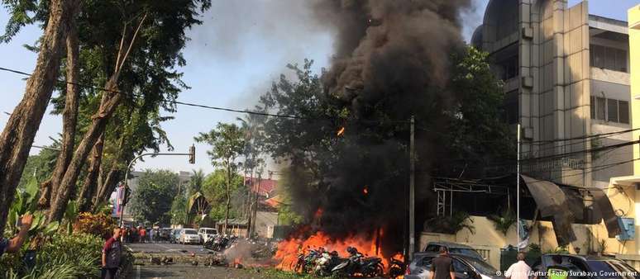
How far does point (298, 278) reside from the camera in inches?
717

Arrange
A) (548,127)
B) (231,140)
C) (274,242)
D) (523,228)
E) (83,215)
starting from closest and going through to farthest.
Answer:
(83,215)
(523,228)
(274,242)
(548,127)
(231,140)

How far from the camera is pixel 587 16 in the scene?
3184 centimetres

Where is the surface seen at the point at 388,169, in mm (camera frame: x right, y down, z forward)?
(3026, 1339, 23875)

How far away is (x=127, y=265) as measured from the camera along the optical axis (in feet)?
55.7

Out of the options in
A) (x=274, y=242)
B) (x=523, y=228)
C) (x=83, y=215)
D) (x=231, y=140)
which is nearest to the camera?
(x=83, y=215)

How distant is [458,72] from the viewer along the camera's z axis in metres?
28.0

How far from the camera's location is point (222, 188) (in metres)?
66.1

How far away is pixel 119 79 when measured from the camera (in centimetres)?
2147

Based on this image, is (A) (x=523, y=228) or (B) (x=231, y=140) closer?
(A) (x=523, y=228)

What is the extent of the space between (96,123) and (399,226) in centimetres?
1401

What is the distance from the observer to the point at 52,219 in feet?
50.6

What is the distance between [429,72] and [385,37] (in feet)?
9.18

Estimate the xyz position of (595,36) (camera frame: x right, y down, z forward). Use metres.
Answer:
(17.57, -6.56, 34.28)

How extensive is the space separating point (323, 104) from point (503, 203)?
33.2ft

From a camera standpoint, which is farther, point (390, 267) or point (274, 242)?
point (274, 242)

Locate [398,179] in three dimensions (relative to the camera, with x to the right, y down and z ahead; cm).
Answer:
(350, 180, 2412)

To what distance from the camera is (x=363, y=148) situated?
24406mm

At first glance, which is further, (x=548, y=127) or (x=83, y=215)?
(x=548, y=127)

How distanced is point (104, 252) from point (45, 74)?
13.6 feet

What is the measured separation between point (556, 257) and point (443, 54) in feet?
49.4

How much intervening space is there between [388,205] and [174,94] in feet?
35.8

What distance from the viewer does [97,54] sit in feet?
69.1
